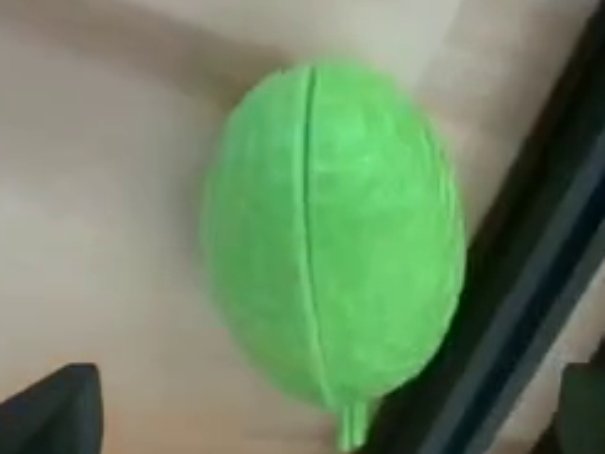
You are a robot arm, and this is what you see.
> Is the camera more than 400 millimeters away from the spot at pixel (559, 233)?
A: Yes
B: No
B: No
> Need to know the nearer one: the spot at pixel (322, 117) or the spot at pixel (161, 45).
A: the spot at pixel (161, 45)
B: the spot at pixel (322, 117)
B: the spot at pixel (322, 117)
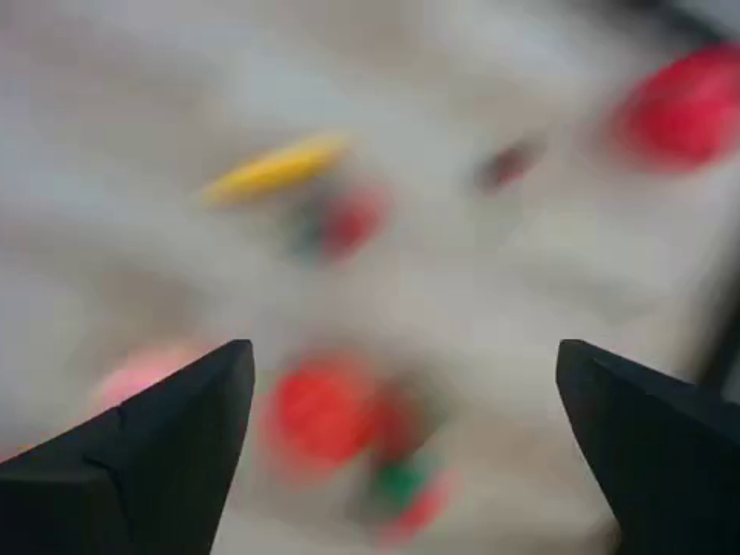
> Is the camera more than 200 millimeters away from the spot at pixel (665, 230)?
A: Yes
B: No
A: Yes
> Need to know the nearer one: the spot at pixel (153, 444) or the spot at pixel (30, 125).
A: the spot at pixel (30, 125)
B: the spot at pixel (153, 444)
B: the spot at pixel (153, 444)
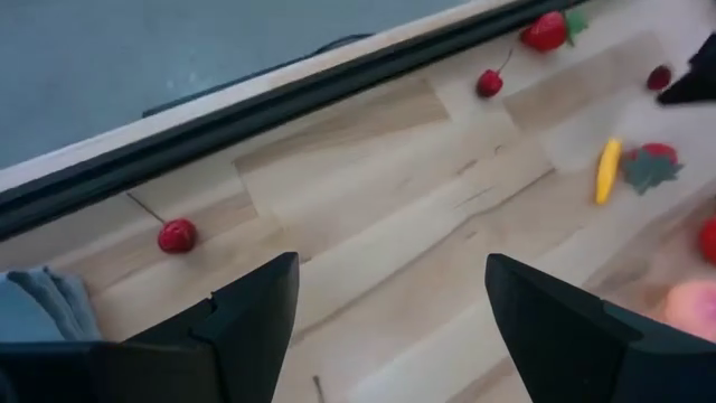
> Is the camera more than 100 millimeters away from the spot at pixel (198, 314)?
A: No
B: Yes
A: No
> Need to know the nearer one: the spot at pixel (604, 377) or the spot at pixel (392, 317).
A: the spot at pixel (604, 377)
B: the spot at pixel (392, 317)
A: the spot at pixel (604, 377)
